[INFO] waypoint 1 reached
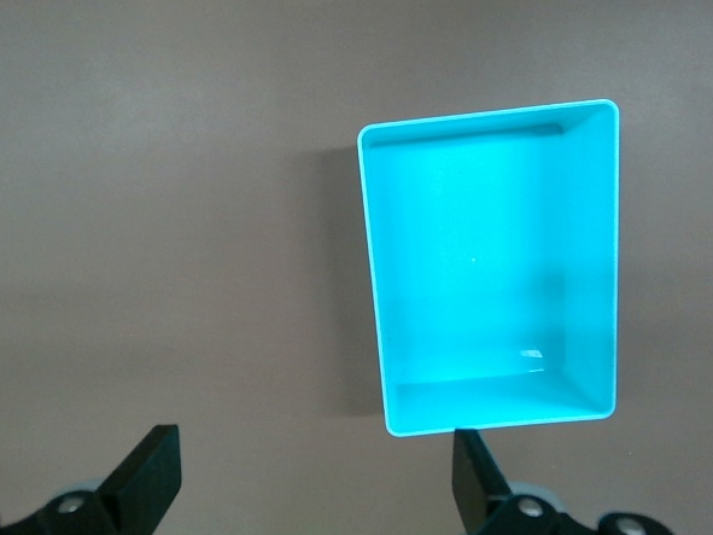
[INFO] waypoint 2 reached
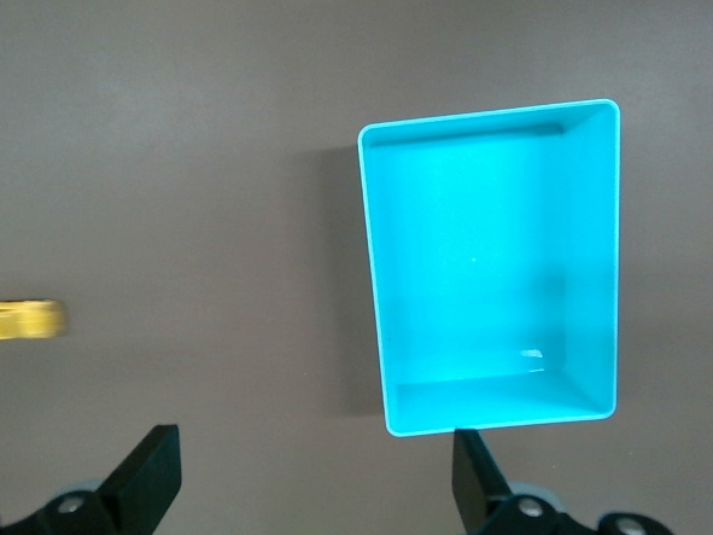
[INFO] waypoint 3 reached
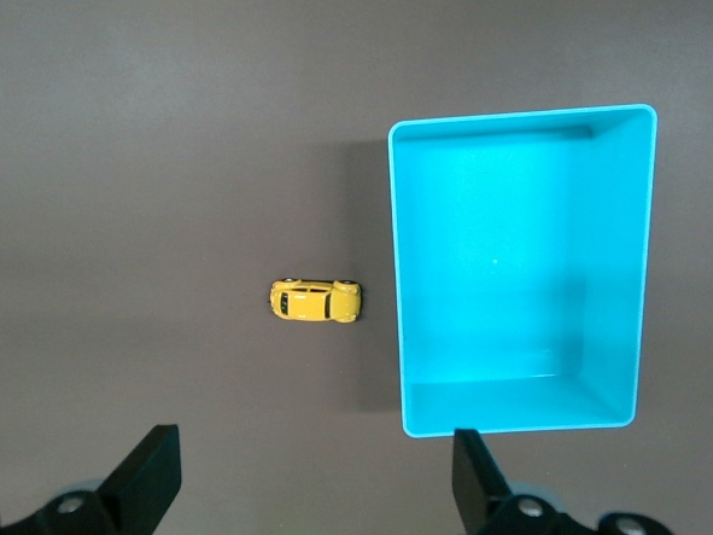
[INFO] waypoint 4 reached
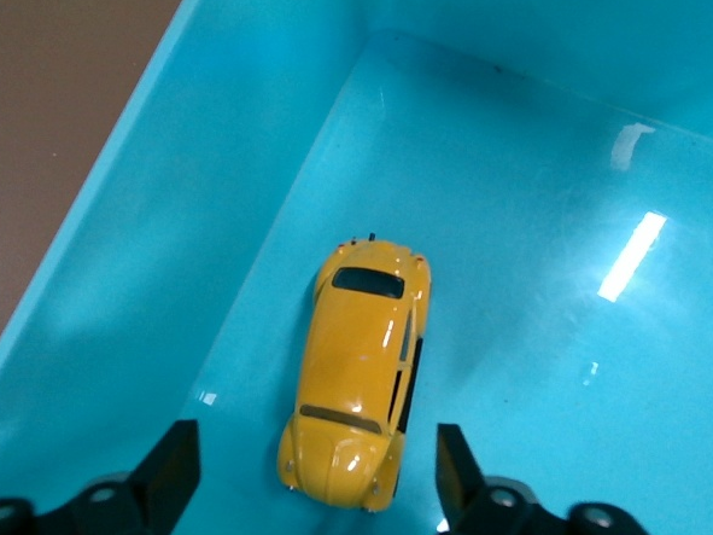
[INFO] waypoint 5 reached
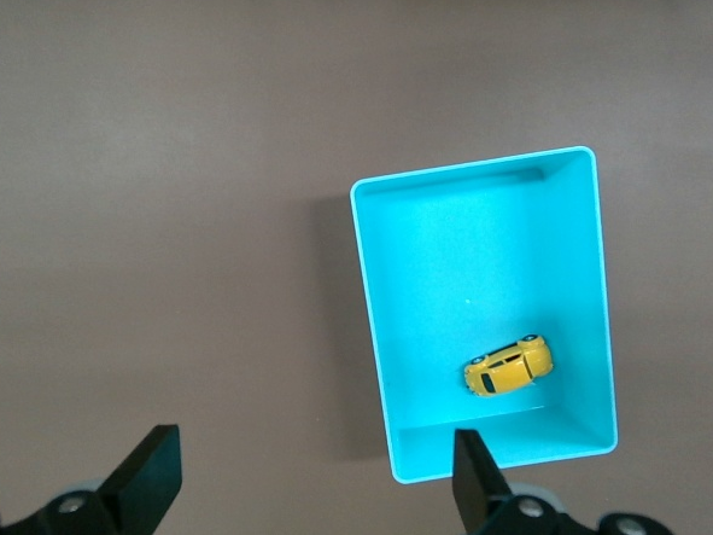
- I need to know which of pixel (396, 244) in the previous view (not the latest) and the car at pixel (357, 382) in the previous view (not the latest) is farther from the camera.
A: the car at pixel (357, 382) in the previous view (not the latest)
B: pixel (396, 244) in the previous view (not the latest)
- B
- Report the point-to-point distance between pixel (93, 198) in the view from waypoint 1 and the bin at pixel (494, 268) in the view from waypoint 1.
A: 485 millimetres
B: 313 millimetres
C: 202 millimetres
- A
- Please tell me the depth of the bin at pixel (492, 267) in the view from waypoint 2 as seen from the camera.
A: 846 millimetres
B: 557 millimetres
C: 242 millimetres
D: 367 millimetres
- B
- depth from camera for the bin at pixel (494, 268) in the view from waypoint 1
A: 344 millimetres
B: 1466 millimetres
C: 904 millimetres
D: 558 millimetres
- D
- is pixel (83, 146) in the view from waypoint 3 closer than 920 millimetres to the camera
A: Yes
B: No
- A
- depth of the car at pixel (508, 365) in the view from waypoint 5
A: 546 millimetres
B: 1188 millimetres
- A
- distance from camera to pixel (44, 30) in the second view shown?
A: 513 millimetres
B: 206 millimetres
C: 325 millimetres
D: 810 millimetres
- A
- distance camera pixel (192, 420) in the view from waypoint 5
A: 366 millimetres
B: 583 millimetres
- B
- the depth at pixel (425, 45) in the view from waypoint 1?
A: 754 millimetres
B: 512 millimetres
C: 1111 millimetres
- B
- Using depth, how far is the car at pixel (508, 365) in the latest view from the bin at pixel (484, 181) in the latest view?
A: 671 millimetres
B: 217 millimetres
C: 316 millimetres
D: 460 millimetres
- B
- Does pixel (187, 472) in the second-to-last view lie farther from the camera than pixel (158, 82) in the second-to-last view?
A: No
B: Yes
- B
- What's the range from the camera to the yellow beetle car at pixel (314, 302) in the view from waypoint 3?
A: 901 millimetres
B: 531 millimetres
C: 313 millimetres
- B
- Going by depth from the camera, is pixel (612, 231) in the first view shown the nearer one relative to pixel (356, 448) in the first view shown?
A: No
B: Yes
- B
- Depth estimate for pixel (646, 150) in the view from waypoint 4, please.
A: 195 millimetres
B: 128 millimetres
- A
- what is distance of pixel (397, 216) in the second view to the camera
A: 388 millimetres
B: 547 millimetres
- B
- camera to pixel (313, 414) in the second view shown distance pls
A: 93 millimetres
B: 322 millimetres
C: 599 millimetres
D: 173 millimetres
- C
